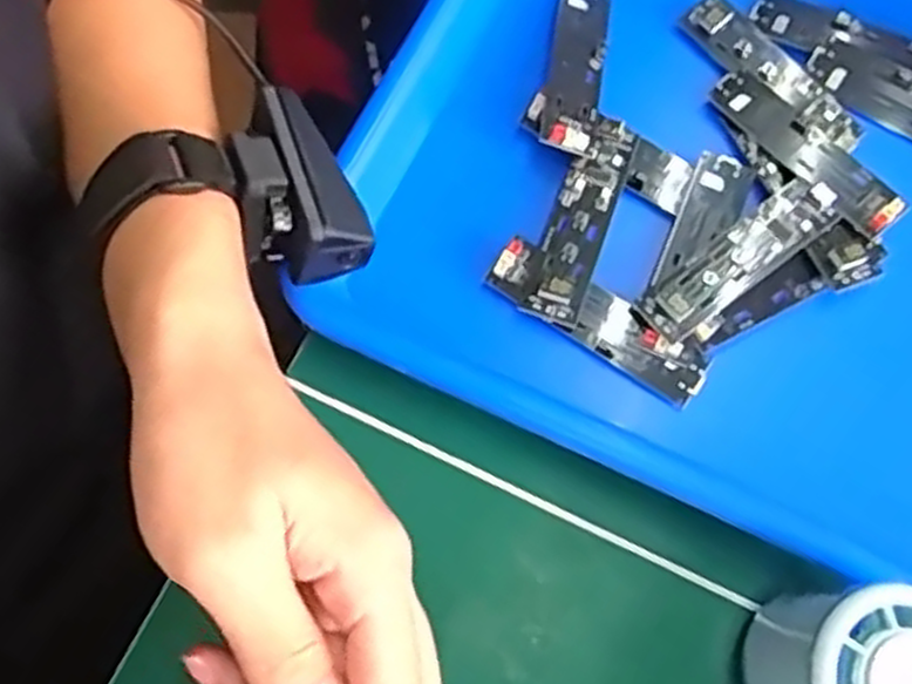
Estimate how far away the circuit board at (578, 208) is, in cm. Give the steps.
Endpoints: (614, 119), (545, 320)
Actual size ≈ 8.5 cm
Size in the image = √((614 - 545)² + (320 - 119)²) = 213 px
Focal length ≈ 910 px
Depth = focal length · actual size / size in the image = 910 · 8.5 / 213 = 36.3 cm
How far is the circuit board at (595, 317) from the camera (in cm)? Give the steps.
Endpoints: (499, 253), (702, 386)
Actual size ≈ 9.5 cm
Size in the image = √((702 - 499)² + (386 - 253)²) = 243 px
Depth = focal length · actual size / size in the image = 910 · 9.5 / 243 = 35.6 cm
